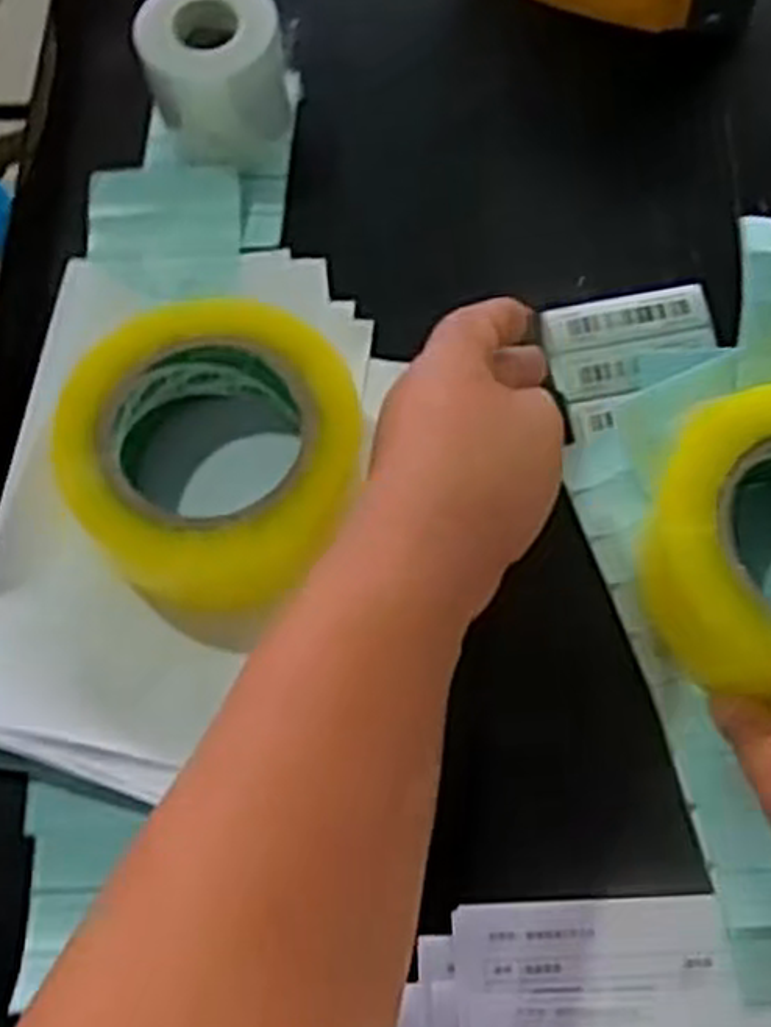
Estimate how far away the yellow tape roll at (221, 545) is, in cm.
47.9
